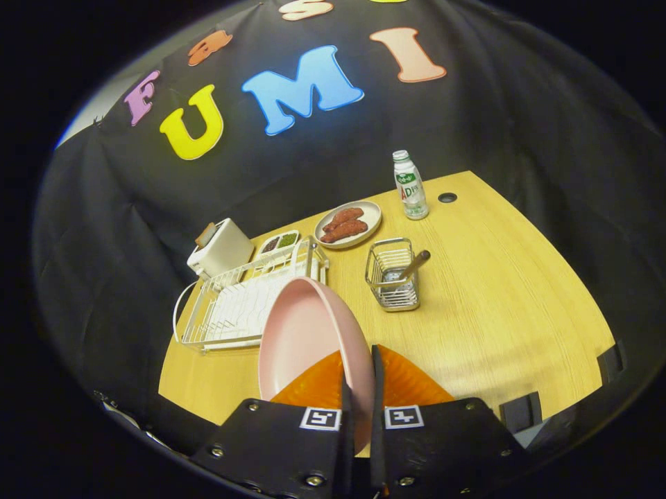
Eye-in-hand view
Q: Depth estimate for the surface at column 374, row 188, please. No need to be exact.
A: It's roughly 74cm from the lens.
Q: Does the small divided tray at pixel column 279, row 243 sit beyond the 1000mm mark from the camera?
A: no
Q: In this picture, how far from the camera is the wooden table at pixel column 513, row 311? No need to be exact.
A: I'd estimate 25cm.
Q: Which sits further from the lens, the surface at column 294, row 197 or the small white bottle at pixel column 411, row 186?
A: The surface at column 294, row 197 is more distant.
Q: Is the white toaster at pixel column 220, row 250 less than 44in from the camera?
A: yes
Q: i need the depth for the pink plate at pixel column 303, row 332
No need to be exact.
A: Depth: 22cm.
